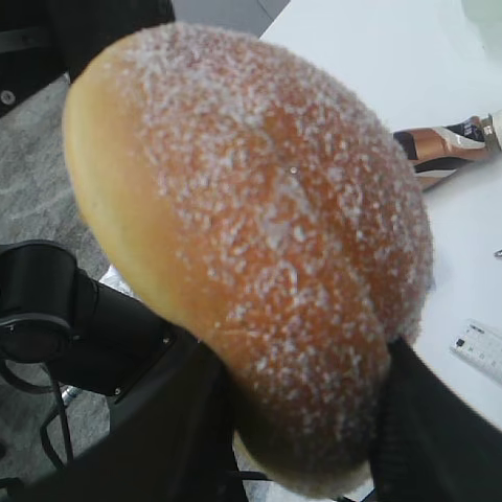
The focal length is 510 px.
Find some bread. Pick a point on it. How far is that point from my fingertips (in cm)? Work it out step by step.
Where the fingertips would meet: at (297, 339), depth ≈ 12.1 cm
Bread: at (252, 201), depth ≈ 8.4 cm
Ahead = object depth - fingertip depth = 8.4 - 12.1 = -3.7 cm
Right of the fingertips ≈ -0.7 cm
Down from the fingertips ≈ -3.0 cm
Straight-line distance = sqrt(ahead^2 + right^2 + down^2) = sqrt((-3.7)^2 + (-0.7)^2 + (-3.0)^2) = 4.8 cm
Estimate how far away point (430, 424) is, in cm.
7.7
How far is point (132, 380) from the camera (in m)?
0.533
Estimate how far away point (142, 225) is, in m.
0.088
